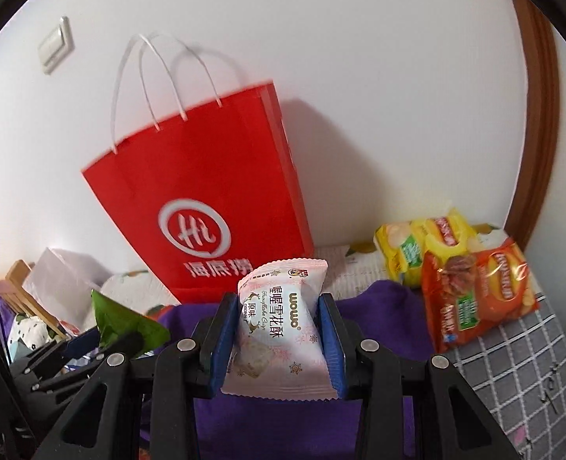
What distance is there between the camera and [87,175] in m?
0.205

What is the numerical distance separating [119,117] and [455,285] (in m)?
0.507

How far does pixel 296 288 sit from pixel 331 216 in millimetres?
285

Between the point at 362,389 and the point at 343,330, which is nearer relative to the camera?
the point at 362,389

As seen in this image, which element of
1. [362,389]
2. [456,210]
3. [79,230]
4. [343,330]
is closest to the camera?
[362,389]

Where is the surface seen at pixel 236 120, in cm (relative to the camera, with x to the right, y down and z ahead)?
(-3.7, -8.8, 17.9)

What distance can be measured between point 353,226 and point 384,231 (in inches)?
2.73

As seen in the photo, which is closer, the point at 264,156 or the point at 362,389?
the point at 362,389

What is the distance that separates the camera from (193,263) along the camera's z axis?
0.961ft

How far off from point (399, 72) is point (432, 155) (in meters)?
0.139

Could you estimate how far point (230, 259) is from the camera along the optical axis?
0.279 meters

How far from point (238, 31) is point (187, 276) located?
1.092ft

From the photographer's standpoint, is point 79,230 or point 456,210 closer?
point 456,210

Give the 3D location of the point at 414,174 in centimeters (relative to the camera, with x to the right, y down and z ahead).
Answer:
(20.7, -8.8, 33.2)

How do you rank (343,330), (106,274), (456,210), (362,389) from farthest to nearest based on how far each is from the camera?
(106,274) → (456,210) → (343,330) → (362,389)

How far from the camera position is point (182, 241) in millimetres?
265

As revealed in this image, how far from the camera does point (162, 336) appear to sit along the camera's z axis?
17.6cm

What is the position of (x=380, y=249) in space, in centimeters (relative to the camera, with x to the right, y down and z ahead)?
(14.5, 2.8, 33.8)

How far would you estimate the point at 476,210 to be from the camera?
0.362m

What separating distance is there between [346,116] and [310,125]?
0.050m

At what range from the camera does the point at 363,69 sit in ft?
0.805

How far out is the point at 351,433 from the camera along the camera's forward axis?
0.176 m

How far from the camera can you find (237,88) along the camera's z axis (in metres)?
0.267
